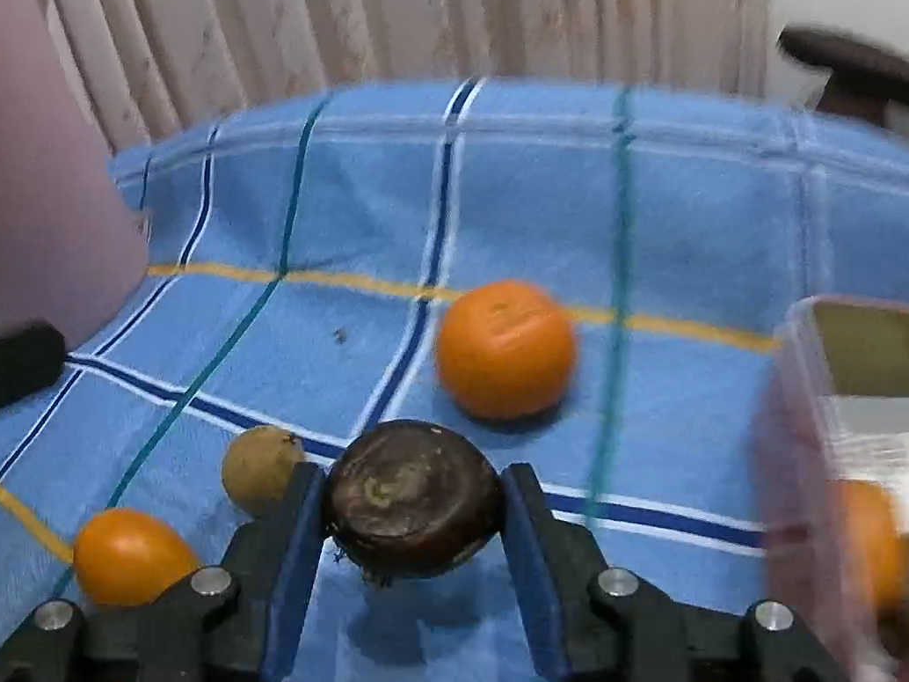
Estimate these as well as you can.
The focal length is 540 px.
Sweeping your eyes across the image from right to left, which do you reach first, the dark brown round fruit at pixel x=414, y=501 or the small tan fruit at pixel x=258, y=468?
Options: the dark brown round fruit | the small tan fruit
the dark brown round fruit
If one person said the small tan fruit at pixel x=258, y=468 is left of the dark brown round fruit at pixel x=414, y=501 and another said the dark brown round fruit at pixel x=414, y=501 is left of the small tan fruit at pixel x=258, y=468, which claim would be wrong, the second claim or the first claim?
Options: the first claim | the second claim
the second claim
